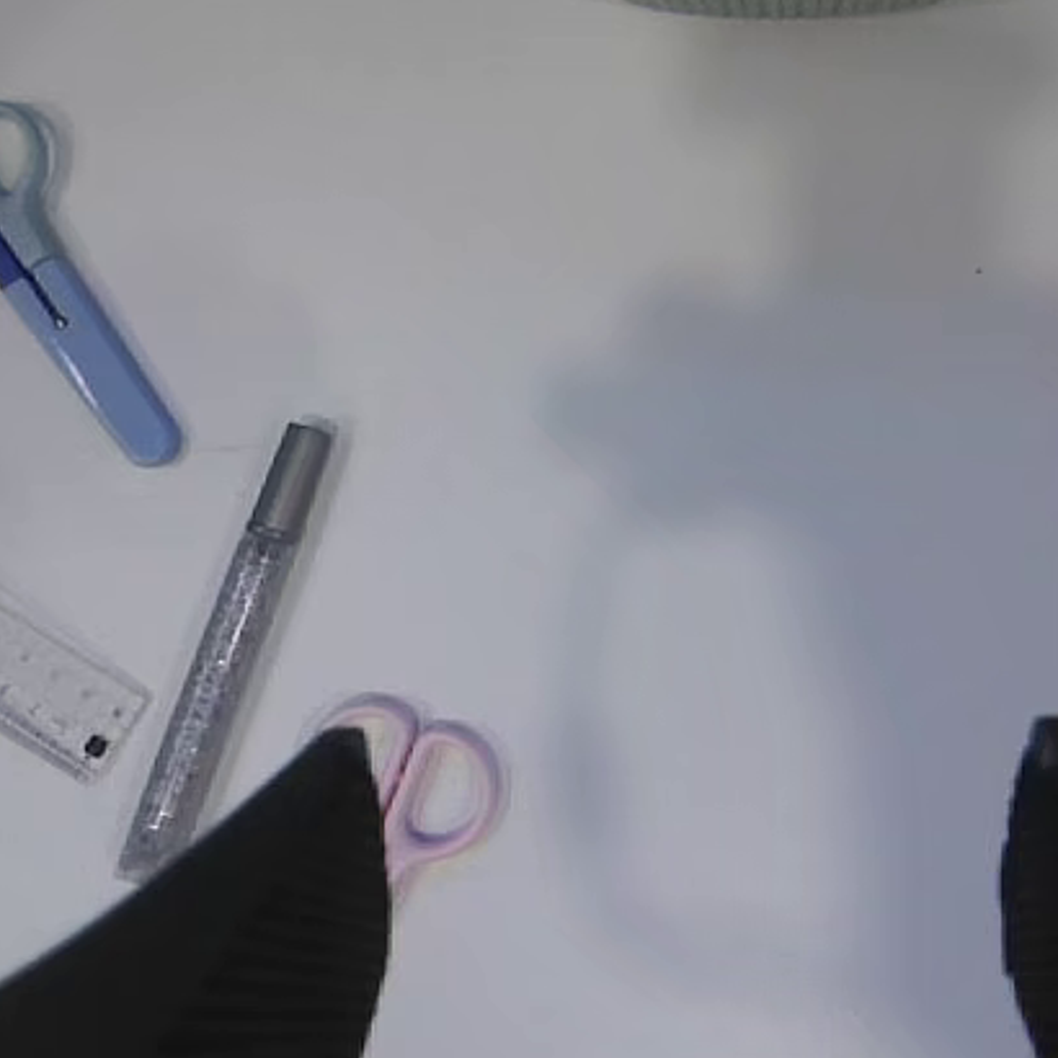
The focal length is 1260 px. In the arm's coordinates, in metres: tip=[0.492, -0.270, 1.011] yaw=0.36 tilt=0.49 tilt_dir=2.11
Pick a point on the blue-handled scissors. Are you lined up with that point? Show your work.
Blue-handled scissors: pixel (9, 238)
Spot straight below the gripper: (751, 631)
Error right in the image ≈ -0.214 m
Error up in the image ≈ 0.114 m
Image right, in the arm's axes = (cos(yaw), sin(yaw)) = (cos(0.36), sin(0.36)) = (0.936, 0.352)
Image up, in the arm's axes = (-sin(yaw), cos(yaw)) = (-0.352, 0.936)
Move = error right × image right + error up × image up = -0.214 × (0.936, 0.352) + 0.114 × (-0.352, 0.936) = (-0.240, 0.031) m
Goal = tip + move = (0.492, -0.270) + (-0.240, 0.031) = (0.252, -0.239) m
Distance to move = √((-0.240)² + 0.031²) = 0.242 m
Lined up (within 0.02 m)? 0.242 ≥ 0.02, so no
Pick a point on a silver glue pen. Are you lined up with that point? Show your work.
Silver glue pen: pixel (243, 612)
Spot straight below the gripper: (751, 631)
Error right in the image ≈ -0.139 m
Error up in the image ≈ 0.006 m
Image right, in the arm's axes = (cos(yaw), sin(yaw)) = (cos(0.36), sin(0.36)) = (0.936, 0.352)
Image up, in the arm's axes = (-sin(yaw), cos(yaw)) = (-0.352, 0.936)
Move = error right × image right + error up × image up = -0.139 × (0.936, 0.352) + 0.006 × (-0.352, 0.936) = (-0.132, -0.043) m
Goal = tip + move = (0.492, -0.270) + (-0.132, -0.043) = (0.360, -0.313) m
Distance to move = √((-0.132)² + (-0.043)²) = 0.139 m
Lined up (within 0.02 m)? 0.139 ≥ 0.02, so no
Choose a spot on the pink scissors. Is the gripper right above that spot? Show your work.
Pink scissors: pixel (411, 749)
Spot straight below the gripper: (751, 631)
Error right in the image ≈ -0.093 m
Error up in the image ≈ -0.031 m
Image right, in the arm's axes = (cos(yaw), sin(yaw)) = (cos(0.36), sin(0.36)) = (0.936, 0.352)
Image up, in the arm's axes = (-sin(yaw), cos(yaw)) = (-0.352, 0.936)
Move = error right × image right + error up × image up = -0.093 × (0.936, 0.352) + (-0.031) × (-0.352, 0.936) = (-0.076, -0.062) m
Goal = tip + move = (0.492, -0.270) + (-0.076, -0.062) = (0.416, -0.332) m
Distance to move = √((-0.076)² + (-0.062)²) = 0.098 m
Lined up (within 0.02 m)? 0.098 ≥ 0.02, so no
